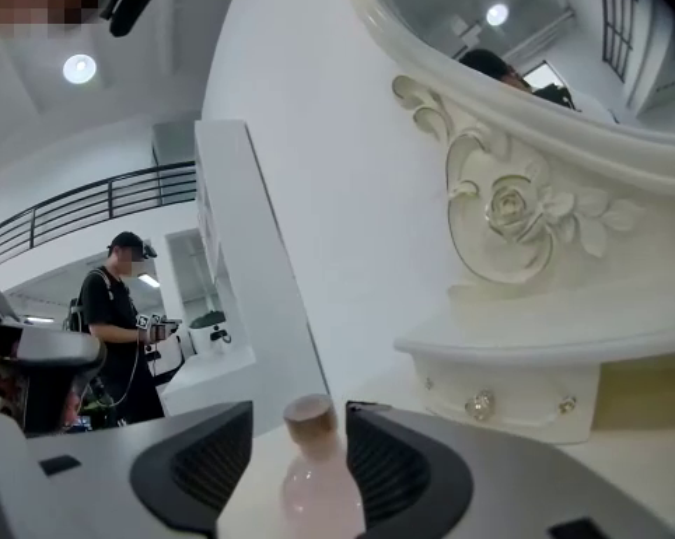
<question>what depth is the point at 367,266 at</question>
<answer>48.7 cm.</answer>
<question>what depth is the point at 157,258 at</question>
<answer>218.4 cm.</answer>
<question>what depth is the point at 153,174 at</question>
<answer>254.4 cm.</answer>
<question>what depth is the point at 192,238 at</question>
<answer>276.3 cm.</answer>
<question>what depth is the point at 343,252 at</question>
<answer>54.7 cm.</answer>
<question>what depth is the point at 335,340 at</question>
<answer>67.6 cm.</answer>
